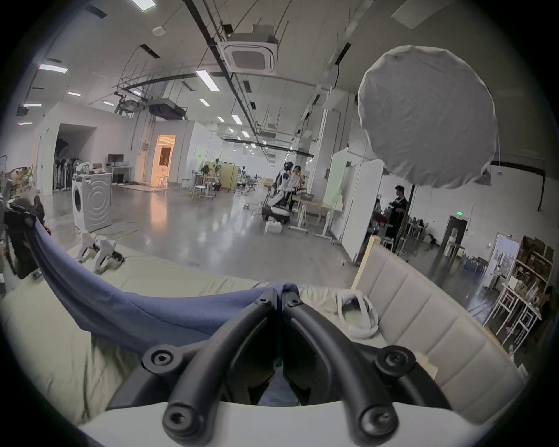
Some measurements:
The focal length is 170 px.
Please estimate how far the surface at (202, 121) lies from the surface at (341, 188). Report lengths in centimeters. Around 667.6 cm, point to point.
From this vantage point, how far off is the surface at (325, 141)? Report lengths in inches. Depth: 208.7 in.
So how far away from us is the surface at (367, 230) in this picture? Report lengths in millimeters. It's roughly 2347 mm from the lens.
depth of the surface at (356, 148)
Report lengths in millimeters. Looks like 5571 mm.
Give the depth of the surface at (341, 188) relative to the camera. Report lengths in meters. Maybe 3.824 m.
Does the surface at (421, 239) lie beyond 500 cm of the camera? yes
